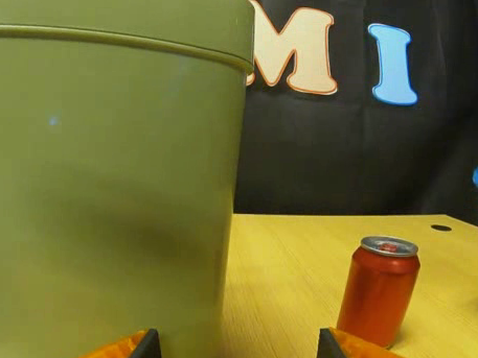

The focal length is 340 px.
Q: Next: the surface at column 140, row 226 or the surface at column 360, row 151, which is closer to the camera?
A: surface at column 140, row 226
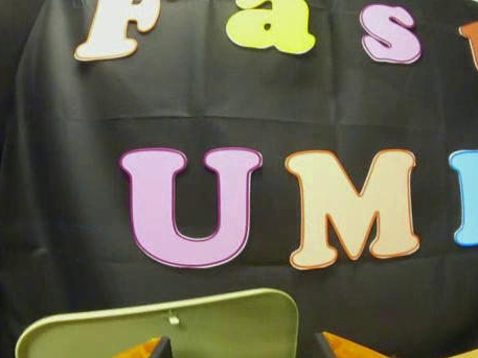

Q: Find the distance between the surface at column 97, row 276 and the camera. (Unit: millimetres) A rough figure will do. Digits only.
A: 664
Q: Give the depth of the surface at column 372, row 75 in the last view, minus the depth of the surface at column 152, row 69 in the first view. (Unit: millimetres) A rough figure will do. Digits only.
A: 598
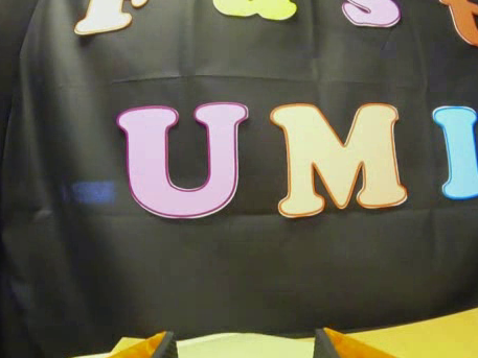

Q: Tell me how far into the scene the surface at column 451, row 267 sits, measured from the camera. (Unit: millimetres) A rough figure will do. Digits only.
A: 733
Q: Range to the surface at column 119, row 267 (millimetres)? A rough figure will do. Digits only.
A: 725
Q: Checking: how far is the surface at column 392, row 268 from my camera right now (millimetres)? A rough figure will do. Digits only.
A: 736
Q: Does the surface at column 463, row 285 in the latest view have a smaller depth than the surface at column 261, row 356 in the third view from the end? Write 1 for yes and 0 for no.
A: 0
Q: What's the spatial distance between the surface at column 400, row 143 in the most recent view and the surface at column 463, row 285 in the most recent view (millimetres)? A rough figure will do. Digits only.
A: 500
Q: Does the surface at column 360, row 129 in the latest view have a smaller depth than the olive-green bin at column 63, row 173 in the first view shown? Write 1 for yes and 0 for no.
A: 0
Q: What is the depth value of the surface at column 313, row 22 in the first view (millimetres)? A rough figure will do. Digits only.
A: 790
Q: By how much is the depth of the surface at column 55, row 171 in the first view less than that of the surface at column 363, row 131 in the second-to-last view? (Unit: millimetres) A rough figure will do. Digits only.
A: 599
